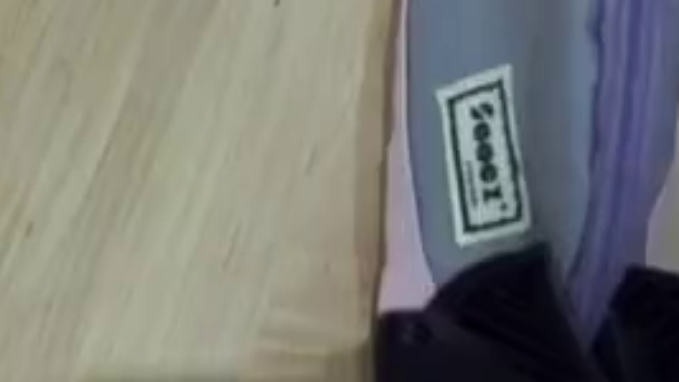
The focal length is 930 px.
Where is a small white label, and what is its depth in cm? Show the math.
Pixel: (476, 100)
Endpoints: (474, 78), (493, 237)
Size in pixels = sqrt((493 - 474)^2 + (237 - 78)^2) = 160 px
True size ≈ 3.7 cm
Distance from the camera = focal length * true size / size in pixels = 930 * 3.7 / 160 = 21.5 cm
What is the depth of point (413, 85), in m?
0.222
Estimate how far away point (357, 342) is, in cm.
26.1
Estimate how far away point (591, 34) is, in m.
0.186
